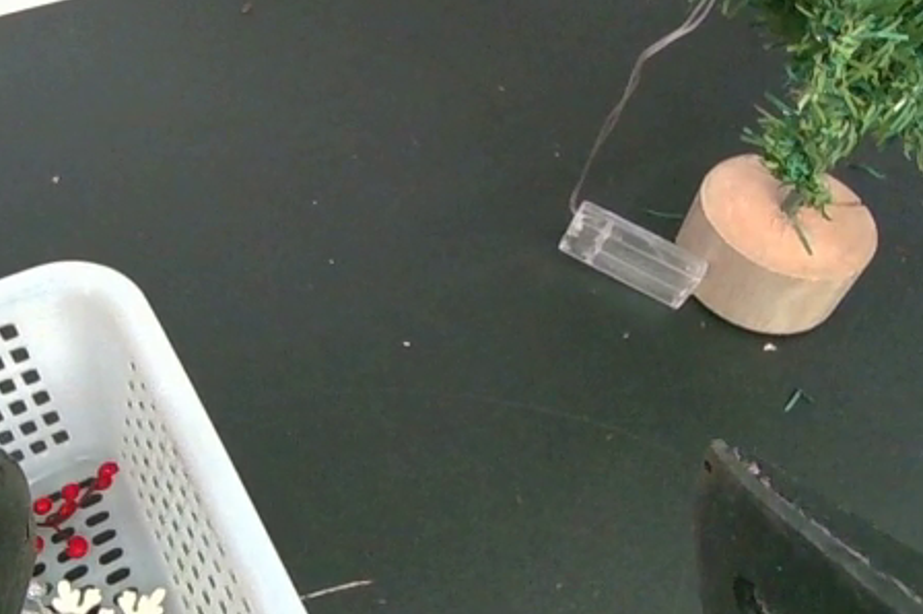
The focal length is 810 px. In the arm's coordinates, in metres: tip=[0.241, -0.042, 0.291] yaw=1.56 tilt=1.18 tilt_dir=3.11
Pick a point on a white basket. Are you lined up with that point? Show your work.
White basket: at (178, 406)
Going straight down, the gripper lands: below the picture
Offset right in the picture ≈ -0.063 m
Offset up in the picture ≈ 0.106 m
Picture right, in the arm's axes = (cos(yaw), sin(yaw)) = (cos(1.56), sin(1.56)) = (0.011, 1.000)
Picture up, in the arm's axes = (-sin(yaw), cos(yaw)) = (-1.000, 0.011)
Move = offset right * picture right + offset up * picture up = -0.063 * (0.011, 1.000) + 0.106 * (-1.000, 0.011) = (-0.107, -0.062) m
New position = tip + move = (0.241, -0.042) + (-0.107, -0.062) = (0.134, -0.104) m
Distance to move = sqrt((-0.107)^2 + (-0.062)^2) = 0.124 m
Lined up (within 0.02 m)? 0.124 >= 0.02, so no
